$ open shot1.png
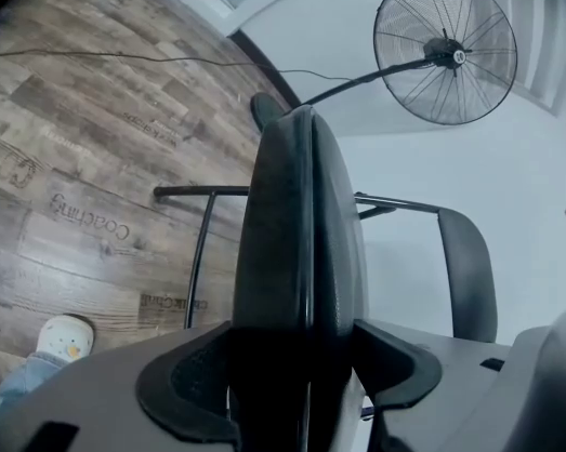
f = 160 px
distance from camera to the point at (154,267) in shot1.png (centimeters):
35.0
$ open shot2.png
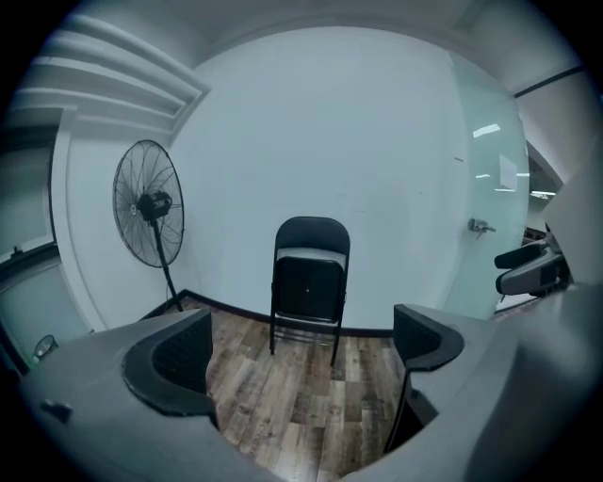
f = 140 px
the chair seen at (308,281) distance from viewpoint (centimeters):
83.4
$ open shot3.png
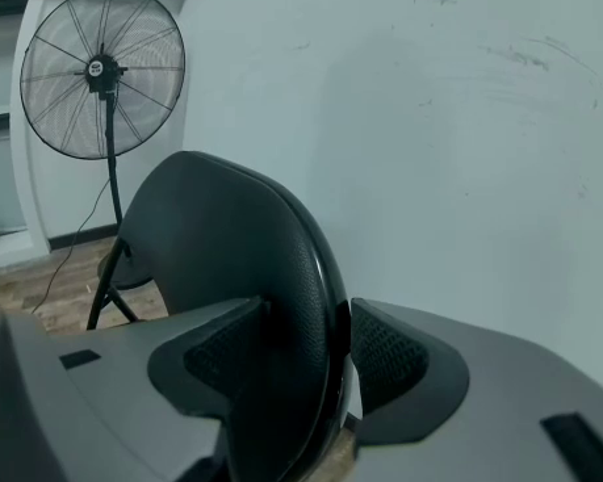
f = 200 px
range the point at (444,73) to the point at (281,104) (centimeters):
32.6
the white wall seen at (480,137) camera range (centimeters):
17.9
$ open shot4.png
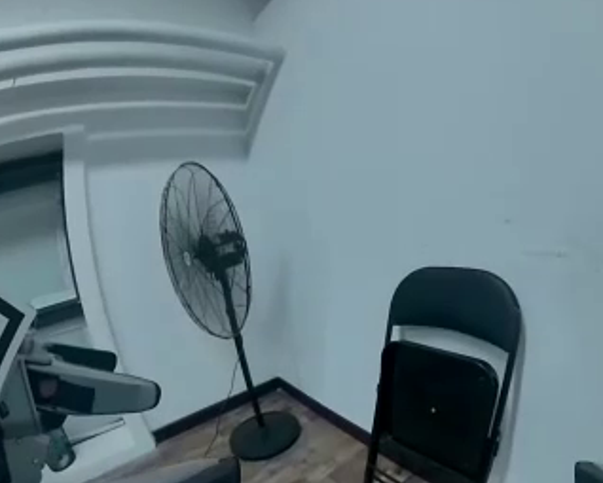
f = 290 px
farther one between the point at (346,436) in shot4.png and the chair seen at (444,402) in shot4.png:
point at (346,436) in shot4.png
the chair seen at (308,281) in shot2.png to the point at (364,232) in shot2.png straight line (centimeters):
45.4
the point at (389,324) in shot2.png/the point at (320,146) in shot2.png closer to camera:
point at (320,146) in shot2.png
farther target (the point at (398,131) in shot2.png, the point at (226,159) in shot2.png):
point at (226,159) in shot2.png
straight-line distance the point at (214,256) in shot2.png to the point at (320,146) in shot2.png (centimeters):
115.4
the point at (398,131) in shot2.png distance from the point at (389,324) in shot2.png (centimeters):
137.0
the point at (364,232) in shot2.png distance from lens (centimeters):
82.1
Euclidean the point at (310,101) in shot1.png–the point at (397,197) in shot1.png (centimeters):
71.5
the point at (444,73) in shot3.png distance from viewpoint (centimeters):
17.4
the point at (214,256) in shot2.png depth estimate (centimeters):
108.9
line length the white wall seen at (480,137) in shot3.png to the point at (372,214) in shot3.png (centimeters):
19.9
